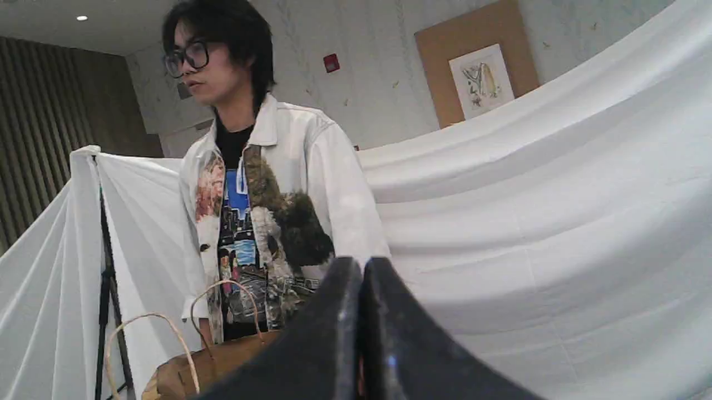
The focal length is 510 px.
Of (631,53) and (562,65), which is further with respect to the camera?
(562,65)

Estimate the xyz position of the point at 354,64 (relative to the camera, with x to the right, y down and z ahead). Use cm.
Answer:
(-5.3, -93.8, 447.5)

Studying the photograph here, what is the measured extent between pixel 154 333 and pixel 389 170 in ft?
3.70

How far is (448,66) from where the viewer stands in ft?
13.13

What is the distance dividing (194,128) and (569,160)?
14.773 ft

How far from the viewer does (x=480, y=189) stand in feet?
4.29

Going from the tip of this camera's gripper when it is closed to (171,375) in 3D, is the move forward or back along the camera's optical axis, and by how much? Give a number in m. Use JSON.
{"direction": "forward", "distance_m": 0.520}

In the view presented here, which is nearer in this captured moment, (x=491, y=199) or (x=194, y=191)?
(x=194, y=191)

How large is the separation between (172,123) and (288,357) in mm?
5513

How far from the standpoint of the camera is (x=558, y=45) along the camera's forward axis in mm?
3616

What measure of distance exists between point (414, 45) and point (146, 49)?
2.86m

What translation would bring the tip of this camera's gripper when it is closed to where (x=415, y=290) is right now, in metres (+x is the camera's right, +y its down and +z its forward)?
(0.148, 0.294, 1.240)

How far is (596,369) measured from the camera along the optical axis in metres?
1.27

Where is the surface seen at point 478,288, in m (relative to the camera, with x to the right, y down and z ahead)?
(0.303, 0.300, 1.296)

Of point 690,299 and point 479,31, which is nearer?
point 690,299

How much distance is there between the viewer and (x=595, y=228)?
3.889 ft

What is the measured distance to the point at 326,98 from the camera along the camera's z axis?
15.252ft

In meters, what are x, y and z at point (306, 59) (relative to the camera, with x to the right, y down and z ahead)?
(-0.498, -1.032, 4.681)

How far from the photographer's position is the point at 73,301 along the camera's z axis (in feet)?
6.10

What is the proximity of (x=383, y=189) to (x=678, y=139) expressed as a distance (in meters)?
0.69

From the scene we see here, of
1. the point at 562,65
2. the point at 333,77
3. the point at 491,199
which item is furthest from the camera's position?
the point at 333,77

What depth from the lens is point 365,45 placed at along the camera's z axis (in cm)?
439.7

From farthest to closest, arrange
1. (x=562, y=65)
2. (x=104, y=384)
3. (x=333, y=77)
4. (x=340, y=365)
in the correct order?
1. (x=333, y=77)
2. (x=562, y=65)
3. (x=104, y=384)
4. (x=340, y=365)

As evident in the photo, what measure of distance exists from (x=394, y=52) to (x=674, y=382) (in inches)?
135.43

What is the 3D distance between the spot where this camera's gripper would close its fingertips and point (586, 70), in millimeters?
1180

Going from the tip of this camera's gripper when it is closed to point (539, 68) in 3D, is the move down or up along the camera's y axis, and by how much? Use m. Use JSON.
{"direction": "up", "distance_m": 0.771}

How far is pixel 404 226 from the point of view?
1377mm
